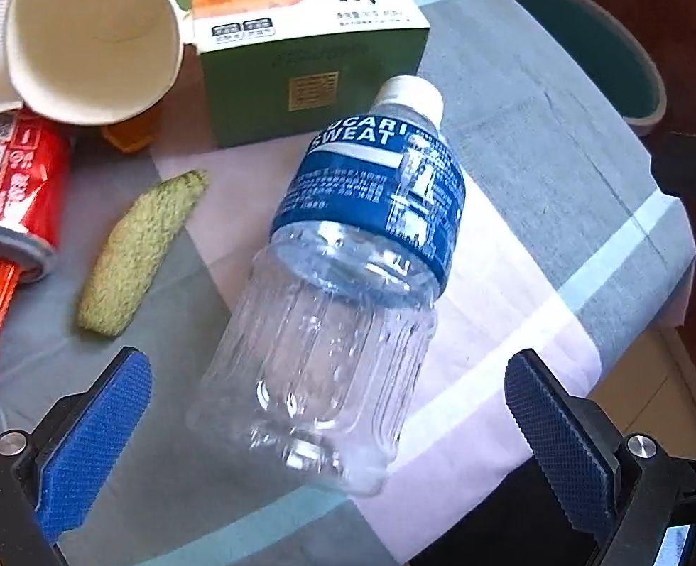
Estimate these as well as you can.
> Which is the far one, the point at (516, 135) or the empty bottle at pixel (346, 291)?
point at (516, 135)
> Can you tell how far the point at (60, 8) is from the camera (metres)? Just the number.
0.109
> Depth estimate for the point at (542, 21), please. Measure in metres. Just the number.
0.440
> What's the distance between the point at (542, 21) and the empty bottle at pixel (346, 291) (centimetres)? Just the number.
51.9
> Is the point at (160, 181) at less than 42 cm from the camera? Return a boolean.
true
